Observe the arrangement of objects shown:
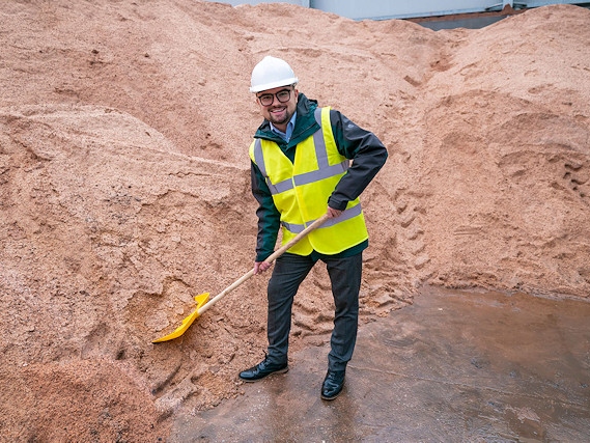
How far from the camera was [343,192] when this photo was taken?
2.47 m

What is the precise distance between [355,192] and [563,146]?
3.33 m

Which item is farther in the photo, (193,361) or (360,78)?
(360,78)

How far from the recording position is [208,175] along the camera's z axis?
3.71 m

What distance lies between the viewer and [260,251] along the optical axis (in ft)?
9.37

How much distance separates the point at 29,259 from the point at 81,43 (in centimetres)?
293

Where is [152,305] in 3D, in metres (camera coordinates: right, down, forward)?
(-0.86, 0.51, 2.96)

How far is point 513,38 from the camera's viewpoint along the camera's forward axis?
6.30 m

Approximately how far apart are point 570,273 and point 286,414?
2960mm

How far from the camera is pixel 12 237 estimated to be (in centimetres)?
284

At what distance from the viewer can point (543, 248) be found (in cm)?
437

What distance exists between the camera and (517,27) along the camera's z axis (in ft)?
21.8

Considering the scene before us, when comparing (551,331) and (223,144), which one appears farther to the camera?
(223,144)

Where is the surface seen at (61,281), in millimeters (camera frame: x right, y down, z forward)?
(-1320, 340, 2780)

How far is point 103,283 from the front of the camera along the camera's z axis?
287 cm

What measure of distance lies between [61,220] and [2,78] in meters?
1.84

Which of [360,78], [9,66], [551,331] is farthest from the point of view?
[360,78]

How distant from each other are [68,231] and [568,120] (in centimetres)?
471

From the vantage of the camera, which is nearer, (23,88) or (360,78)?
(23,88)

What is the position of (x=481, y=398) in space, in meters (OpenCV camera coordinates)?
(1.04, 0.99, 2.73)

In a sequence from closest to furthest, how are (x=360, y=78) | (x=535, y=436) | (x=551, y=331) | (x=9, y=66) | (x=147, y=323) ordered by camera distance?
(x=535, y=436), (x=147, y=323), (x=551, y=331), (x=9, y=66), (x=360, y=78)

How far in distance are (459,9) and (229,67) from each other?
5.02 meters

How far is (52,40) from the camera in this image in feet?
15.3
